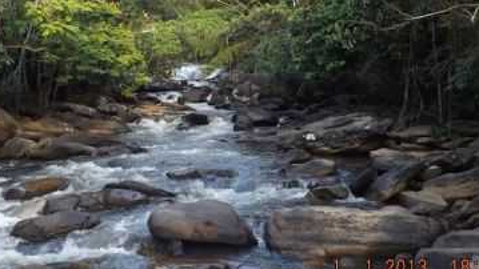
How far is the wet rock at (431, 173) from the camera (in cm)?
845.3
